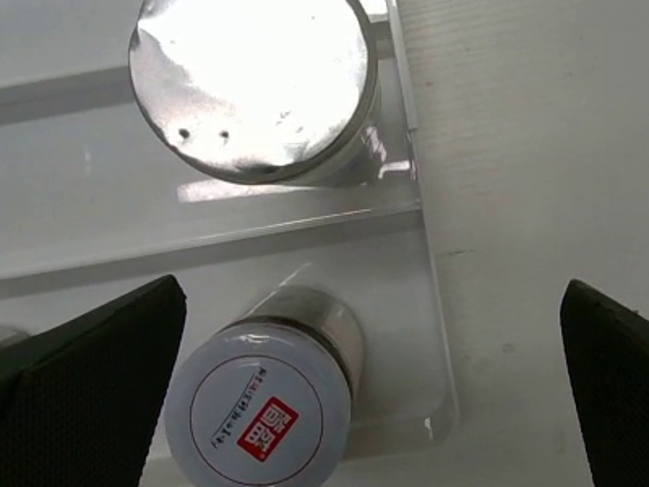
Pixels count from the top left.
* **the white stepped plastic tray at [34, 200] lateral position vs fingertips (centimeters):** 16.7 left
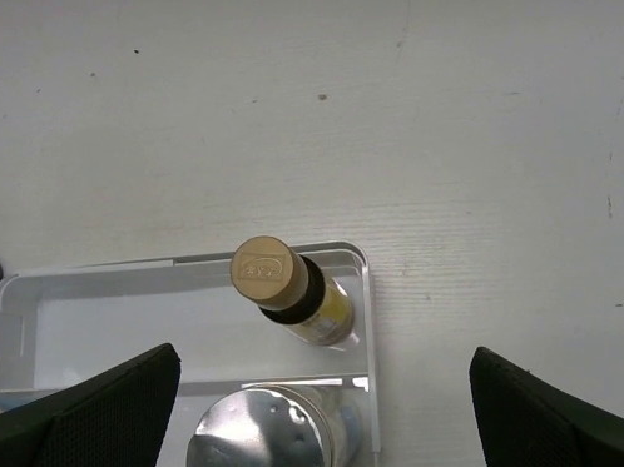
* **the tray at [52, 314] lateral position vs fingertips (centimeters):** 22.3 left
